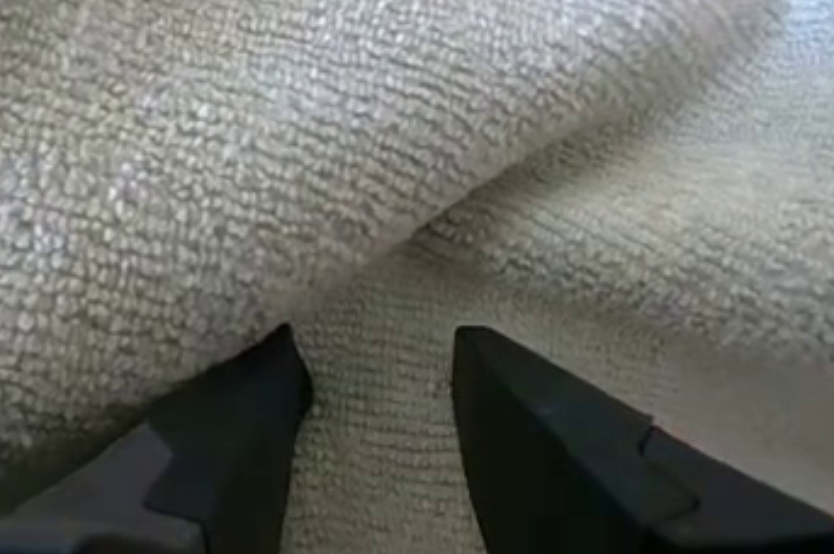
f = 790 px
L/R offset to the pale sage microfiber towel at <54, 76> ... left: 0.038 meters
